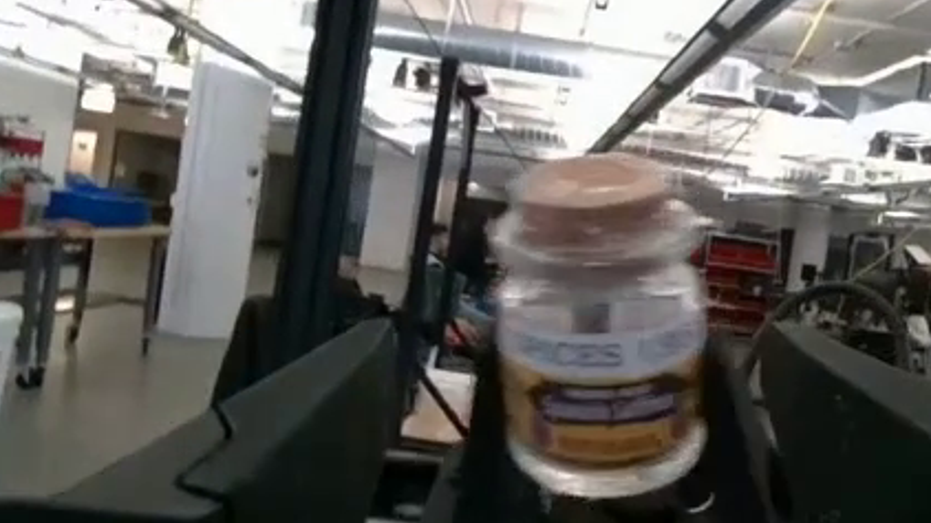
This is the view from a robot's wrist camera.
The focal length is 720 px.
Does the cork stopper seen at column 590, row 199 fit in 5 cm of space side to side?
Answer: Yes
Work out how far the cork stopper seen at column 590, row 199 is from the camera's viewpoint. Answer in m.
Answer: 0.128
